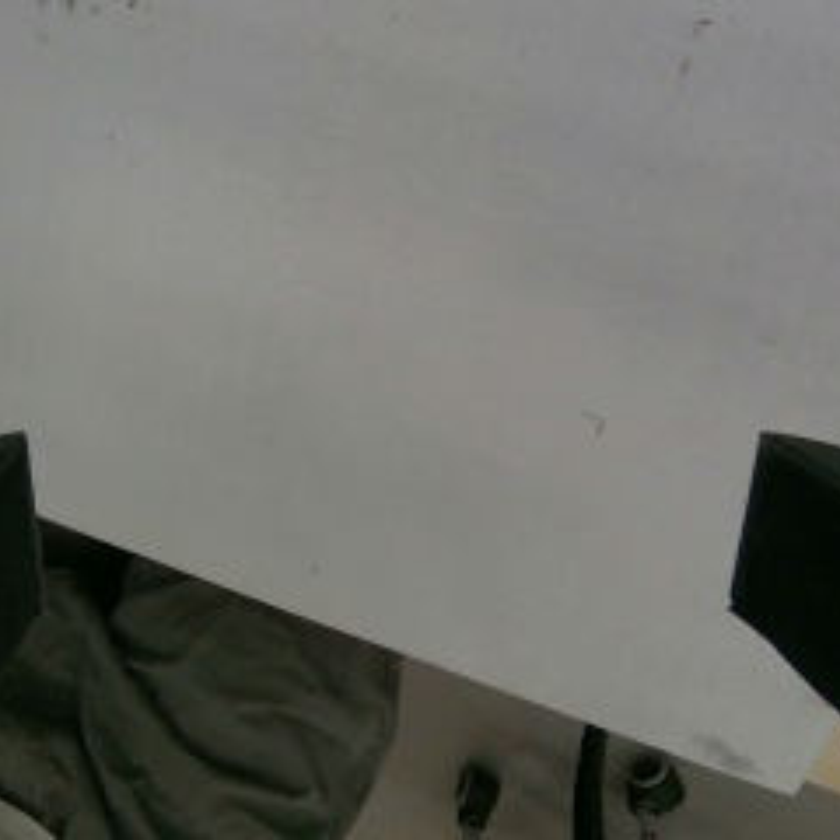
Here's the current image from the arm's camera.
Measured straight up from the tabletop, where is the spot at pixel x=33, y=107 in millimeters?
0
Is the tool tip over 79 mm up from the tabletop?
Yes
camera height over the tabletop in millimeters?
250
